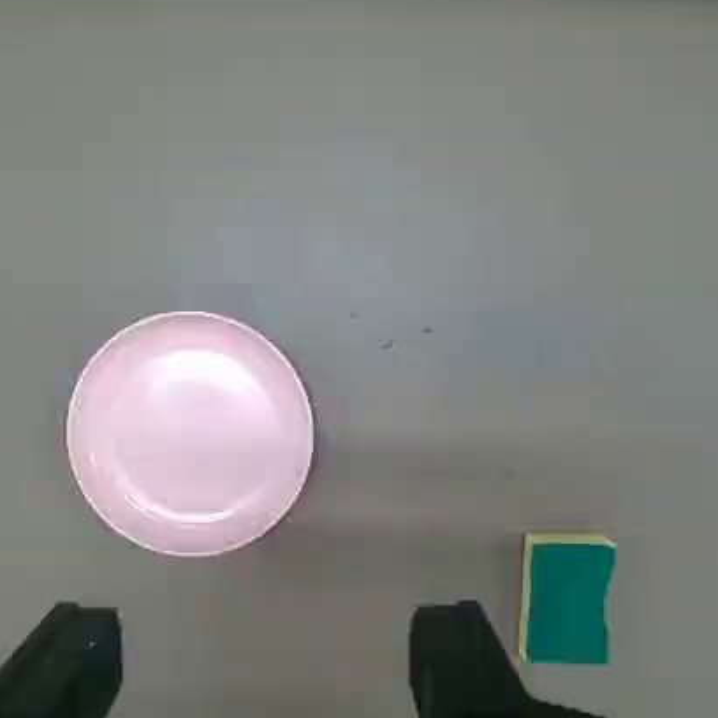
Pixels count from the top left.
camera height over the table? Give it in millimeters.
562
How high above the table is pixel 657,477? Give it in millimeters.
0
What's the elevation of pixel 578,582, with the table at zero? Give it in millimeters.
26
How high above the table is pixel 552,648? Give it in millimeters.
24
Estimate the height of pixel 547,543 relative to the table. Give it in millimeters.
21
